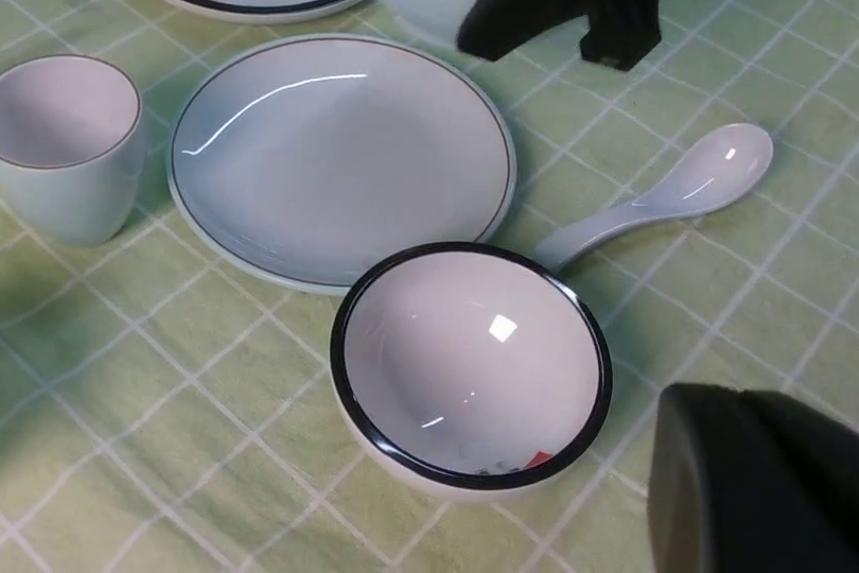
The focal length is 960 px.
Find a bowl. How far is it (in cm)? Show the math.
Location: (470, 351)
Endpoints: (332, 371), (611, 371)
Size in the image = 611 − 332 = 279 px
Physical size ≈ 11.1 cm
Depth = focal length × physical size / size in the image = 960 × 11.1 / 279 = 38.2 cm
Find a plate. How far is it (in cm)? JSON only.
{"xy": [343, 152], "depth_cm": 51.3}
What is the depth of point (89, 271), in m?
0.460
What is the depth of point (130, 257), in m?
0.468
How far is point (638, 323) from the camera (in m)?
0.463
